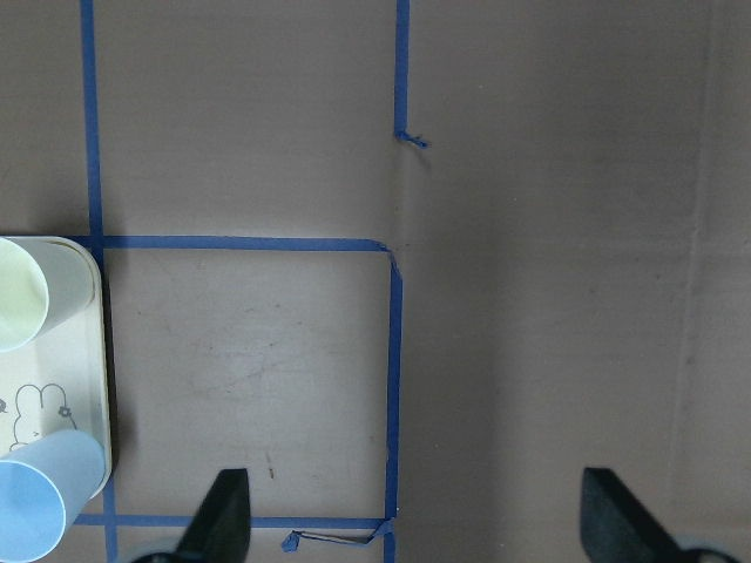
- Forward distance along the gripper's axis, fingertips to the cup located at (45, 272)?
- approximately 20.3 cm
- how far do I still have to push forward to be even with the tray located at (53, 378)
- approximately 27.9 cm
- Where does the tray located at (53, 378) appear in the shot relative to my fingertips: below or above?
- above
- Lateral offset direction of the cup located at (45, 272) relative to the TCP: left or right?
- left
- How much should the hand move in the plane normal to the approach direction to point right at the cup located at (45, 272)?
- left by 23.4 cm; up by 4.2 cm
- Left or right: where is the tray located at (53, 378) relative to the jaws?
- left
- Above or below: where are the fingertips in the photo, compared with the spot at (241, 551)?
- above
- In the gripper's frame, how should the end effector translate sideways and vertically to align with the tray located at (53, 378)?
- left by 28.2 cm; down by 5.2 cm
